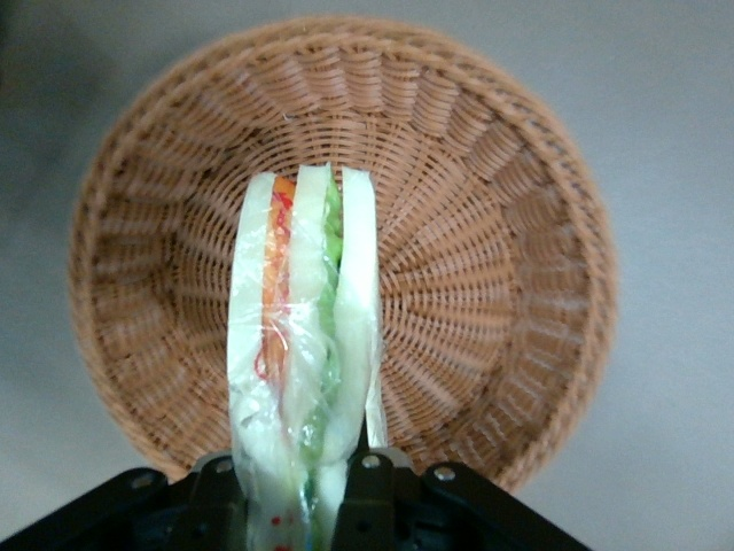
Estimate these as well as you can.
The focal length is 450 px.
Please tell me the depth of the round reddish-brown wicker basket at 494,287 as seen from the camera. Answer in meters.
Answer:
The round reddish-brown wicker basket at 494,287 appears at a camera distance of 0.272 m.
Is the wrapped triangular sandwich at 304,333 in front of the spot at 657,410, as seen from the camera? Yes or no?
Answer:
Yes.
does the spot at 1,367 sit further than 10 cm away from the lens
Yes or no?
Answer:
Yes.
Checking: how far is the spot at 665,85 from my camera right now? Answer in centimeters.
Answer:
In this image, the depth of the spot at 665,85 is roughly 25.4 cm.
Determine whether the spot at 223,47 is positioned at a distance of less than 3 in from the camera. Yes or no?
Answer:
No.
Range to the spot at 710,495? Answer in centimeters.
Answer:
From the lens, the spot at 710,495 is about 32.1 cm away.
